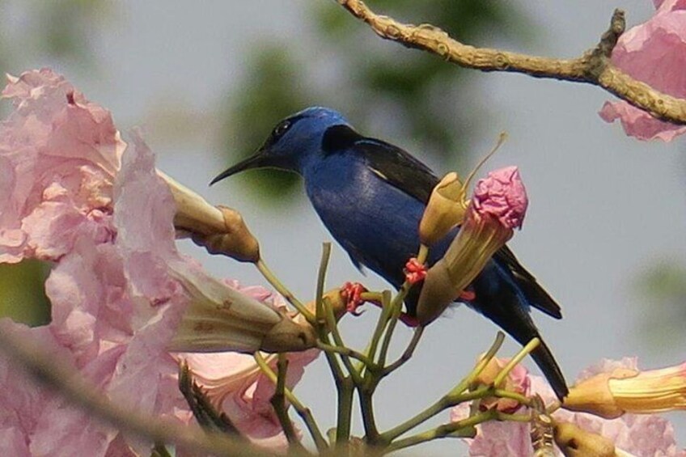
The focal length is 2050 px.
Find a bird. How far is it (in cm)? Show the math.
Pixel: (392, 216)
Endpoints: (276, 126), (567, 388)
Size in the image = sqrt((567 - 276)^2 + (388 - 126)^2) = 392 px
Actual size: about 9.8 cm
Distance from the camera = focal length * actual size / size in the image = 2050 * 9.8 / 392 = 51.2 cm
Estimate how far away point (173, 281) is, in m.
0.33
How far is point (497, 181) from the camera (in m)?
0.35
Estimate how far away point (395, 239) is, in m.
0.49
